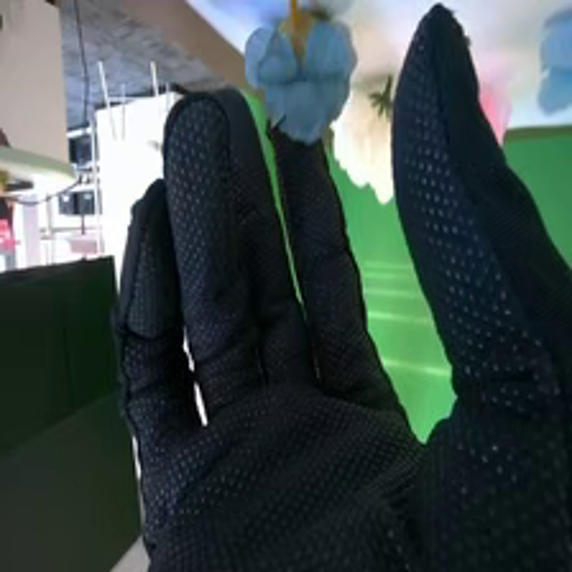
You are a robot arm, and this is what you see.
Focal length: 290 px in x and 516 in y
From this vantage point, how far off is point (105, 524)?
That's 55.4 cm.
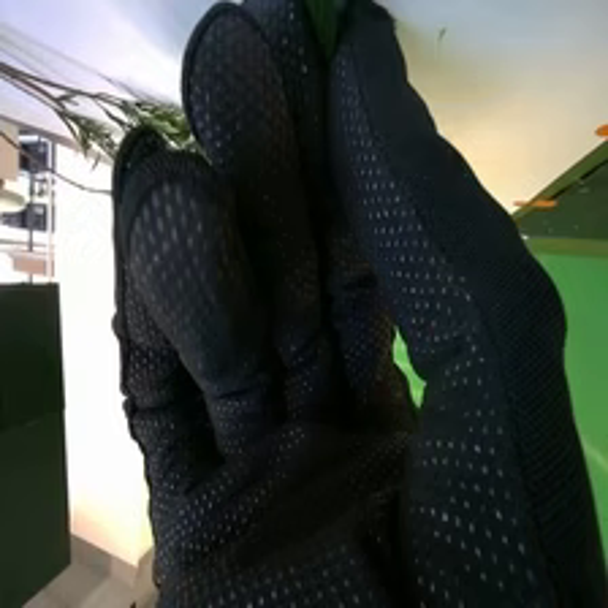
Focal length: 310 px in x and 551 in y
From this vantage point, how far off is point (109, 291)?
That's 256.5 cm.
